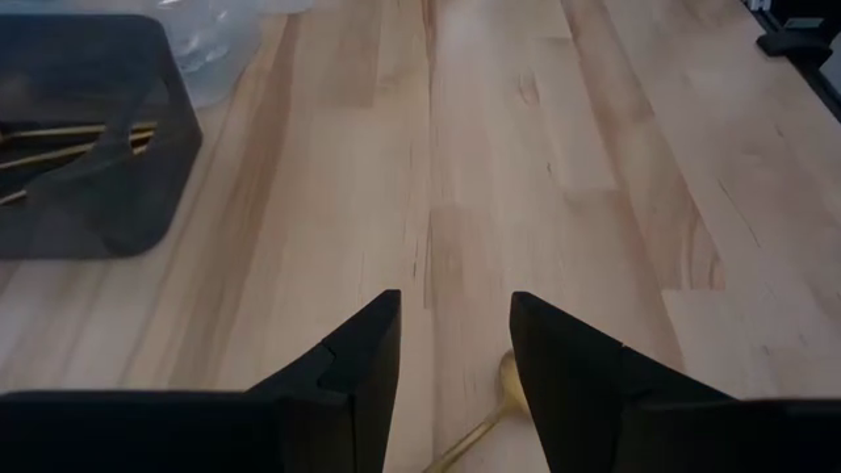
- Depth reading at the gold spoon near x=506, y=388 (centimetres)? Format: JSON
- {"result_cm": 21.7}
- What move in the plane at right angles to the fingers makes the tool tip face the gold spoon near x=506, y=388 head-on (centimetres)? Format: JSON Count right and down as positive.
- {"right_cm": 3.2, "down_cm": 9.0}
